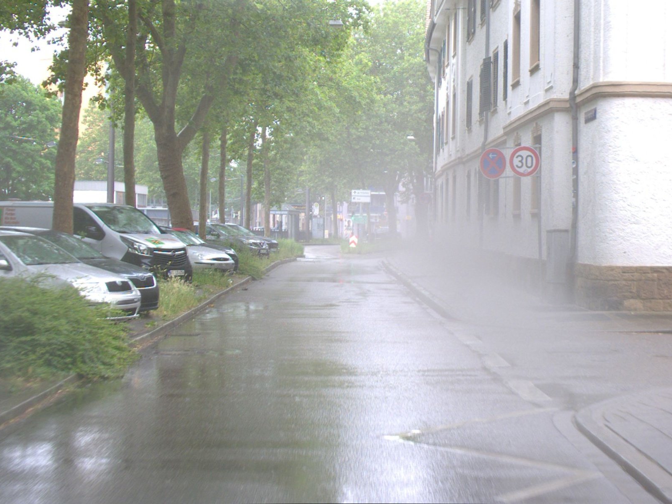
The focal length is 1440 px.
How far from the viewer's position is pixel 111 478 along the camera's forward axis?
28.5 ft

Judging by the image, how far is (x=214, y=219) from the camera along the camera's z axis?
53324mm

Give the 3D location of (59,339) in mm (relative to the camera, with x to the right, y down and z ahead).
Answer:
(-2715, 855, 14209)

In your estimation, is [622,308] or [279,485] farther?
[622,308]

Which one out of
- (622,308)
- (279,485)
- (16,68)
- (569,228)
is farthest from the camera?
(16,68)

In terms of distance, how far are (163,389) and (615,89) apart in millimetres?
12866

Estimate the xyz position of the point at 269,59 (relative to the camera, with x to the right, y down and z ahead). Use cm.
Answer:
(-215, -620, 4653)

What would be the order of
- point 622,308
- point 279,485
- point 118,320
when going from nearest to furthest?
point 279,485 < point 118,320 < point 622,308

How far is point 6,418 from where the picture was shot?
11107 mm

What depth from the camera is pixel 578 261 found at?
26.5m

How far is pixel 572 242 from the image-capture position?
1037 inches

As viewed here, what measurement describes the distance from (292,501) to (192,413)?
3.95 meters

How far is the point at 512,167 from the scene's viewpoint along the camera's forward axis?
27350mm

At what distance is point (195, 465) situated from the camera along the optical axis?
9.35 metres

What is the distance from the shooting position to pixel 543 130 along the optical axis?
99.5 ft

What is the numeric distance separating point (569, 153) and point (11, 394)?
16416 mm

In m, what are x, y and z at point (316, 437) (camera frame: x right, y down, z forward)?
(-0.14, 1.33, 10.44)

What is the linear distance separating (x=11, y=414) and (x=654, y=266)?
49.0ft

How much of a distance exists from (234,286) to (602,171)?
36.9ft

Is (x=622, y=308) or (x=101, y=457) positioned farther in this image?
(x=622, y=308)

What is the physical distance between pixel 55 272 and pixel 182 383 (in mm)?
3653

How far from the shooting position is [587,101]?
2669 cm

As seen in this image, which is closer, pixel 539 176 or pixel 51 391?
pixel 51 391
